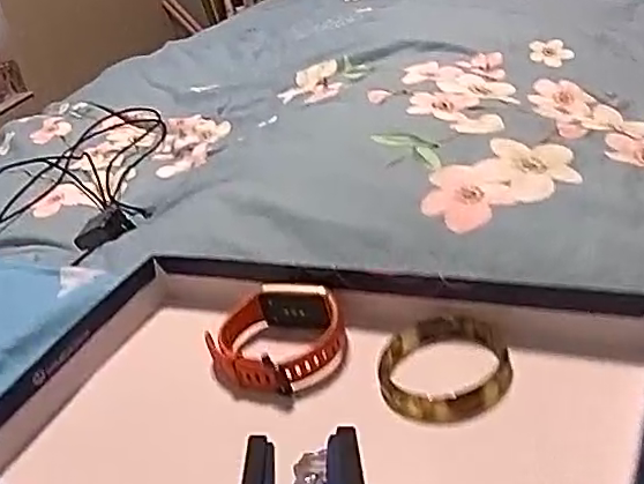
Prompt: What's the orange watch seen at (300, 308)'s width?
(A) 1.5 centimeters
(B) 3.3 centimeters
(C) 7.1 centimeters
(D) 15.4 centimeters
Response: C

Prompt: Depth reading at the tray seen at (120, 433)?
(A) 4.5 centimeters
(B) 9.0 centimeters
(C) 17.7 centimeters
(D) 35.1 centimeters
Response: D

